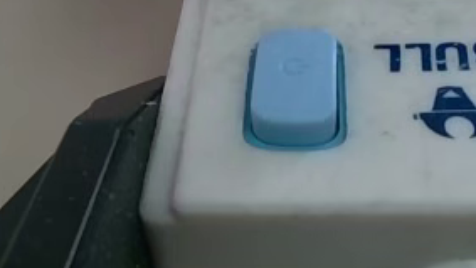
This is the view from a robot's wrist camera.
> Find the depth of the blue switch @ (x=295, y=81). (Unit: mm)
Estimated at 86 mm.
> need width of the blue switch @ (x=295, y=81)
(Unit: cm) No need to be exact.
That'd be about 1 cm.
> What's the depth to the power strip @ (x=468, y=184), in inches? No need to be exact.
Somewhere near 3 in.
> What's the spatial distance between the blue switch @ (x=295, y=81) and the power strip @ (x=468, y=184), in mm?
Best guess: 25 mm.
